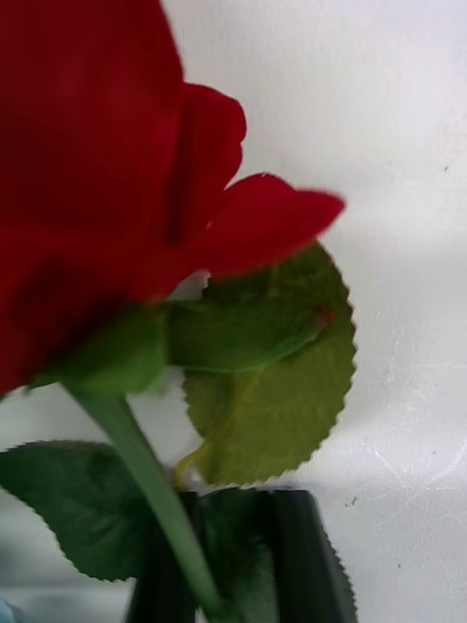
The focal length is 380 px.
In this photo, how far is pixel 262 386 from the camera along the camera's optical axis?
8.3 cm

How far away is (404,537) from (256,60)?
0.389 ft

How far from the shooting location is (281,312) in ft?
0.250

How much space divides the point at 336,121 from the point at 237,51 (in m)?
0.023

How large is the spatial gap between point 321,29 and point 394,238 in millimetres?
42

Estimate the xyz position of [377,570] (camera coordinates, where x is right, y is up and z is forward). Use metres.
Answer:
(0.041, -0.071, 0.103)

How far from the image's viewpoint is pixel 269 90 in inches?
2.93

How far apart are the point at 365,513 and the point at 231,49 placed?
11.3 centimetres

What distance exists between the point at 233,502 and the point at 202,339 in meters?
0.043

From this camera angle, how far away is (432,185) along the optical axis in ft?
0.251

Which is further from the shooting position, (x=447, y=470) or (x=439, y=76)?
(x=447, y=470)

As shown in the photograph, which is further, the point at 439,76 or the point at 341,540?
the point at 341,540

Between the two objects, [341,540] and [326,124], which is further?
[341,540]

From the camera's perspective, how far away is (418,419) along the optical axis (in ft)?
0.296

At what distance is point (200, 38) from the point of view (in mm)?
73

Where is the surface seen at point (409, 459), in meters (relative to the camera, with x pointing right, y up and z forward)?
(0.044, -0.036, 0.093)

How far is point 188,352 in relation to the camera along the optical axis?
0.080 meters

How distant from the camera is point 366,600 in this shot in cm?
10.8

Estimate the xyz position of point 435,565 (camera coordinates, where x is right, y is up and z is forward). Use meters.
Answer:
(0.055, -0.068, 0.101)

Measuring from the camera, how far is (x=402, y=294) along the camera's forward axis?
8.3 centimetres
